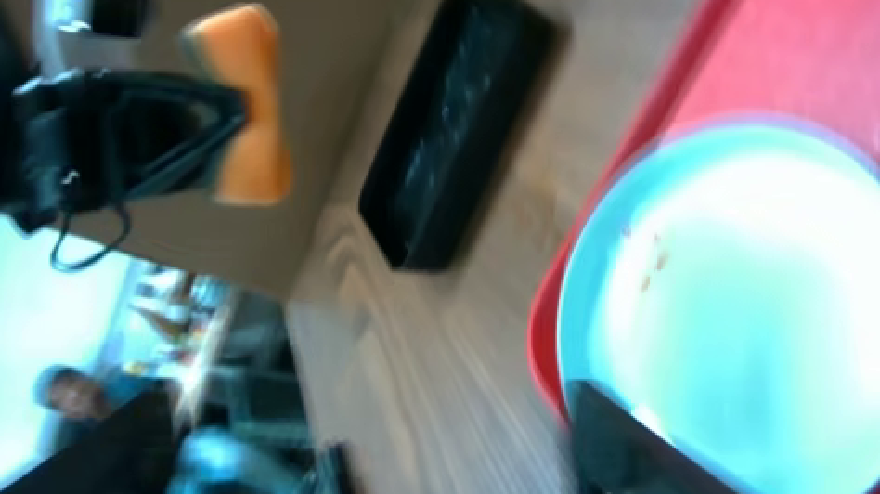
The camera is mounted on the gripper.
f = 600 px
Prompt: How far must the jaws travel forward to reach the level of the plate near (x=747, y=320)? No need to be exact.
Response: 15 cm.

Prompt: Is the sponge near (x=232, y=38) located at the right of the gripper, in this picture?
Response: Nope.

Prompt: How far in the gripper's pointing direction does the sponge near (x=232, y=38) lie beyond the fingertips? No need to be exact.
Response: 22 cm.

Prompt: Left or right: where is the plate near (x=747, y=320) relative to the jaws?
Response: Right.

